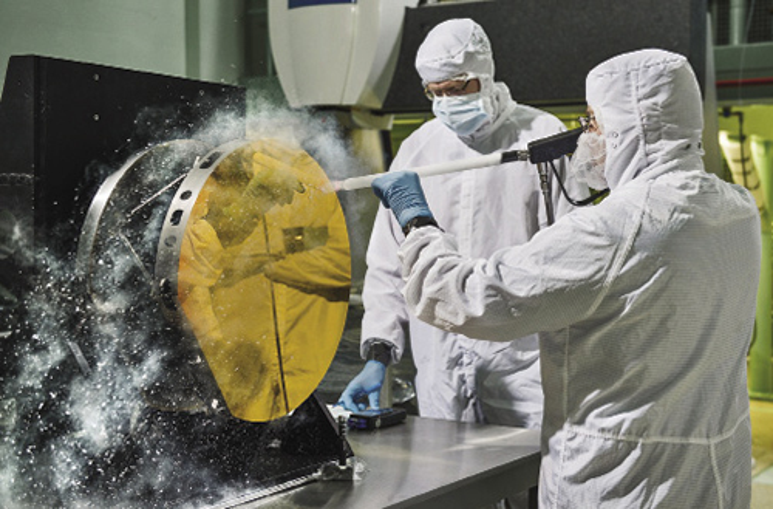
> Compared to 0.064 m, is the blue latex glove at pixel (402, 195) wider? True or false?
True.
> Give your best guess for how wide the person in white cleanroom suit at pixel (476, 232) is. Give it in meters.
Around 0.51 m.
> Looking at the picture, what's the actual width of the white coverall suit at pixel (626, 307)? Give it in meters.
Around 0.61 m.
> What's the end-to-end length of the metal pipe at pixel (424, 170)? Give it in meters.
Around 0.38 m.
